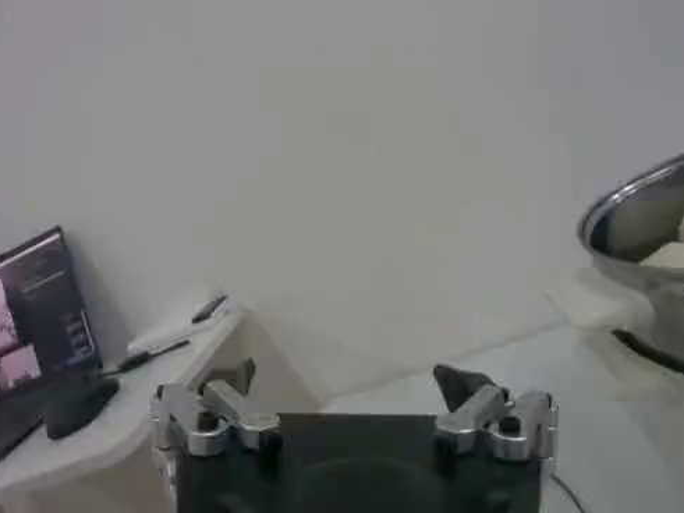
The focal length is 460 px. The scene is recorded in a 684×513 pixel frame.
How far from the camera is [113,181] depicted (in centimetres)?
74.7

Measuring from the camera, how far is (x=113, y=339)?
0.824m

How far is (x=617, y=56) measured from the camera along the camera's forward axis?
1.863 feet

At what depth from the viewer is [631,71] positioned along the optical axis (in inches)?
22.43

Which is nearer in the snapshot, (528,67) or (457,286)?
(528,67)

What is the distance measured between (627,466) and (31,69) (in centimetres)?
95.9

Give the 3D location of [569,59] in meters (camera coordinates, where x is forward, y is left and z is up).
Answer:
(0.580, -0.282, 0.245)

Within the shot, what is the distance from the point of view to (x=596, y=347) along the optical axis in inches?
14.64

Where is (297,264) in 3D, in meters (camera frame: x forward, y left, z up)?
(0.727, 0.071, -0.012)

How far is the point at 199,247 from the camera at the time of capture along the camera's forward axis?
0.750 meters

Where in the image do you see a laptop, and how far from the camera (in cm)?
[6,335], 81.3 cm

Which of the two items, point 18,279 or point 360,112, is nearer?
point 360,112

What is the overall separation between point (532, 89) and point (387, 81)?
186mm

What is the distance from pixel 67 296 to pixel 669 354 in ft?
2.758

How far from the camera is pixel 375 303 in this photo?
0.722 metres

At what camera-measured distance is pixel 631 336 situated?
324 millimetres

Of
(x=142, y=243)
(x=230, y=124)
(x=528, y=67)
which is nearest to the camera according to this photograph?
(x=528, y=67)

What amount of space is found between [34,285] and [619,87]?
3.139 ft
